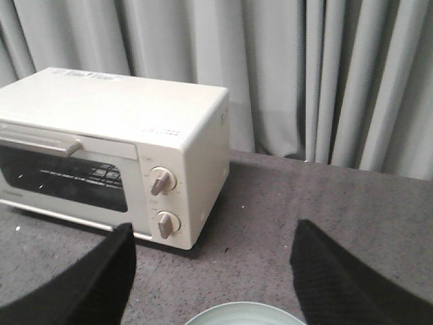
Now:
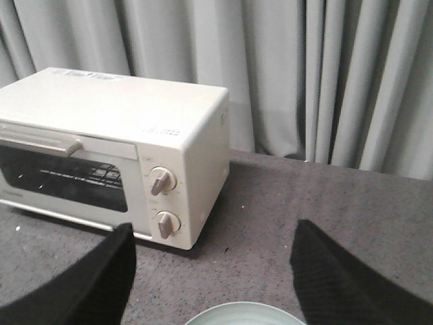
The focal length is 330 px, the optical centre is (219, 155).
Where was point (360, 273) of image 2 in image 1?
on the gripper
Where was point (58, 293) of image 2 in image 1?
on the gripper
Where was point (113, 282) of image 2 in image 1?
on the gripper
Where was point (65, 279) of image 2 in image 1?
on the gripper
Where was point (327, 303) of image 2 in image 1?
on the gripper
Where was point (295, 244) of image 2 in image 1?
on the gripper
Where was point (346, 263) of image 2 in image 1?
on the gripper
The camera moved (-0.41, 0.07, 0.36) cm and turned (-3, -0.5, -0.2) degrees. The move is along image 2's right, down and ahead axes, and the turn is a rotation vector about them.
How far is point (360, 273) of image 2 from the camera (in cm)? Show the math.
Match in image 1: it moves with the camera, so can't triangulate
Depth ≈ 7.9 cm
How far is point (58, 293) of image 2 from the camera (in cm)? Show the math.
Match in image 1: it moves with the camera, so can't triangulate
Depth ≈ 7.2 cm
